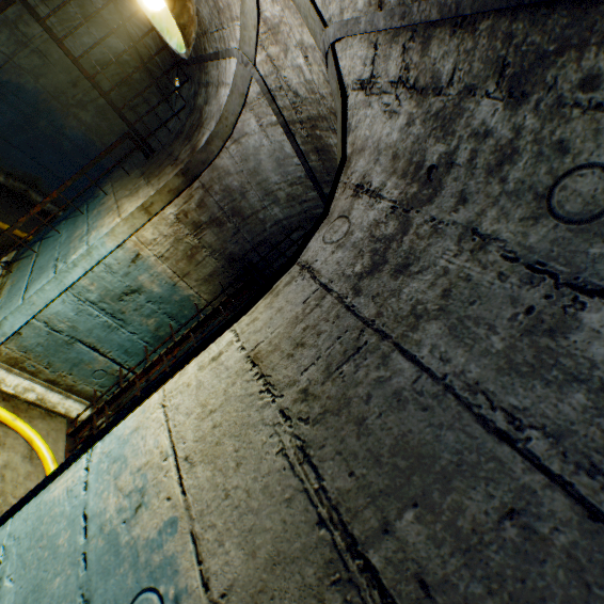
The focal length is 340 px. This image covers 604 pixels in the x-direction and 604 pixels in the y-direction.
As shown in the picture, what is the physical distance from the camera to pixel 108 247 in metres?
2.61

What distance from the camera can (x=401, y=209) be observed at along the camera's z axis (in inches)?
39.9

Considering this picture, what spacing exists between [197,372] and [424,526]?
797 mm

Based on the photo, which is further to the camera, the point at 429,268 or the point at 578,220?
the point at 429,268

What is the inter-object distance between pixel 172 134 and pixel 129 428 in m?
3.17

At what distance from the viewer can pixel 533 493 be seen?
1.91ft

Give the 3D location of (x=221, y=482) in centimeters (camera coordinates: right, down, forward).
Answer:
(-21, 46, 87)

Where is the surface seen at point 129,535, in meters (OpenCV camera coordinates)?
(-0.46, 0.62, 0.91)

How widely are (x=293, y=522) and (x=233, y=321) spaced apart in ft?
2.26

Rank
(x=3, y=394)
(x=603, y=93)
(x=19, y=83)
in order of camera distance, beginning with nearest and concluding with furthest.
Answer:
(x=603, y=93), (x=3, y=394), (x=19, y=83)

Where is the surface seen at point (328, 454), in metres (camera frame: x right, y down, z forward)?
(0.06, 0.35, 0.79)

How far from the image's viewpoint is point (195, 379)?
1.14 metres

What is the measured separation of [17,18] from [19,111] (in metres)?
1.53

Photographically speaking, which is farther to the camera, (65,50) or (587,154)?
(65,50)

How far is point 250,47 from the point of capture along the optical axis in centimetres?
199

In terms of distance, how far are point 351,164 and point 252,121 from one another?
4.90 feet

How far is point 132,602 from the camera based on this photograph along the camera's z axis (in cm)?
80

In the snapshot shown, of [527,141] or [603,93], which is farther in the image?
[527,141]

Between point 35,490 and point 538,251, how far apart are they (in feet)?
5.59

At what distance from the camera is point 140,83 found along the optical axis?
5477mm

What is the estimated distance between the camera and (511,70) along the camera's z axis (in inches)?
31.1

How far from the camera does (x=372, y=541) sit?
2.15 feet

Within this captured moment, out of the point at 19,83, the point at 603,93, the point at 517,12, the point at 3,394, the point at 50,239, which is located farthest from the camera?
the point at 19,83
